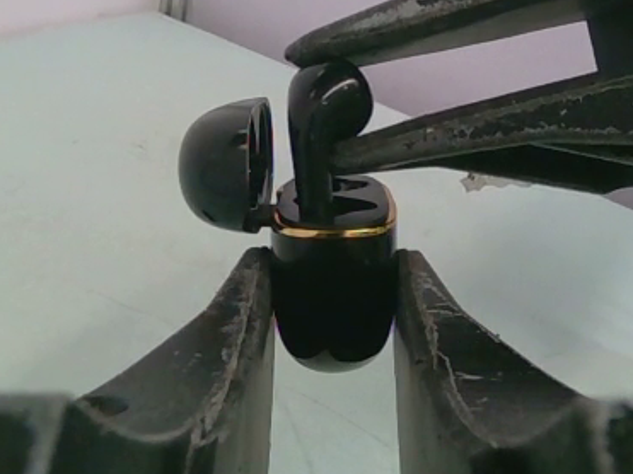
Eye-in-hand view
> I want to know how far pixel (473,425) is from pixel (203,149). Report lengths in millimetres. Answer in JSON.
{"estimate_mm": 72}
> What's the range from the camera to pixel (354,133) in millimetres? Answer in JSON.
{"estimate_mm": 126}
> Which is closer: pixel (482,213), pixel (574,150)? Answer in JSON.
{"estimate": "pixel (574,150)"}
> Please tell me the depth of pixel (203,149) as seen from the camera. Report lengths in millimetres. Answer in JSON.
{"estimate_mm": 123}
> Depth check: is pixel (152,343) in front of pixel (473,425) from the camera's point of view? Answer in JSON.
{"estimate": false}
> Determine whether pixel (144,346) is located at a distance greater than 200 mm from the camera. Answer in JSON.
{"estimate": true}
